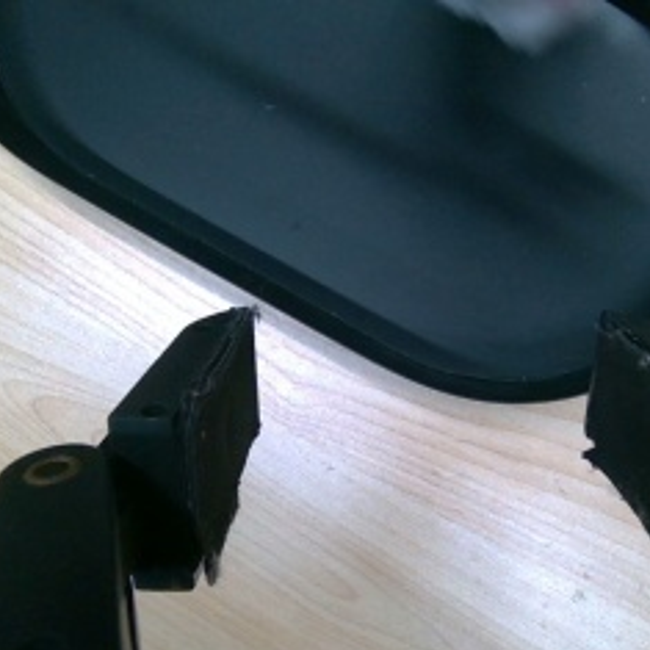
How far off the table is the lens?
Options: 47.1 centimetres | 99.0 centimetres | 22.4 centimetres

22.4 centimetres

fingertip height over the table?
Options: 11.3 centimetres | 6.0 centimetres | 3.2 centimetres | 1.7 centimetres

11.3 centimetres

